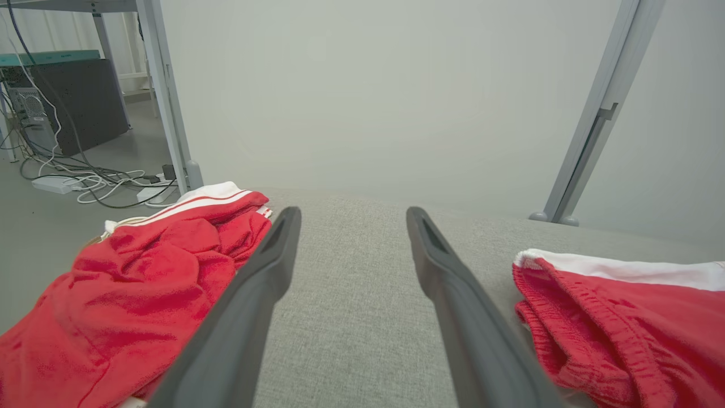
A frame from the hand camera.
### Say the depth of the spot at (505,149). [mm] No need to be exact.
The camera sees the spot at (505,149) at a depth of 613 millimeters.

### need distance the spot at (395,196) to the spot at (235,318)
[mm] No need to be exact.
Straight-line distance, the spot at (395,196) to the spot at (235,318): 671 millimeters.

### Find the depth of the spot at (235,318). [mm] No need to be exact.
The scene depth at the spot at (235,318) is 62 millimeters.

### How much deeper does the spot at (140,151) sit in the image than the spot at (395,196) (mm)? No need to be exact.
The extra depth of the spot at (140,151) over the spot at (395,196) is 747 millimeters.

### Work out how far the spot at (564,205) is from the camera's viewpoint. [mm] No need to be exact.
The scene depth at the spot at (564,205) is 646 millimeters.

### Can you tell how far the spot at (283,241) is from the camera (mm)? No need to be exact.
From the look of it, the spot at (283,241) is 85 millimeters from the camera.

